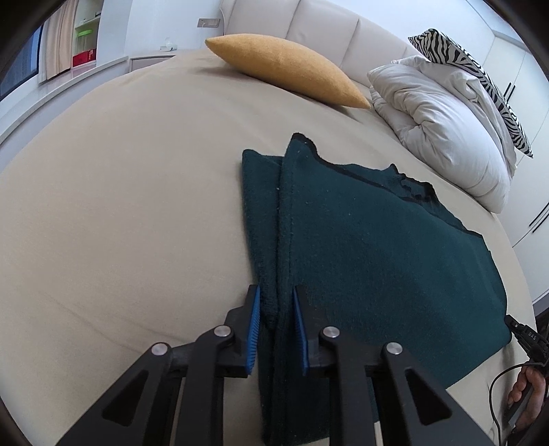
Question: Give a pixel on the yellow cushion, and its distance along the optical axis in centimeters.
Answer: 288,69, 36.1 centimetres

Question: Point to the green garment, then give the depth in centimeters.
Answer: 360,240, 16.1 centimetres

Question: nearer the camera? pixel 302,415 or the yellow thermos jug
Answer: Not in this picture

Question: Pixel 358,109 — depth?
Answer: About 56.0 centimetres

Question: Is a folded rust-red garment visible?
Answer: Nope

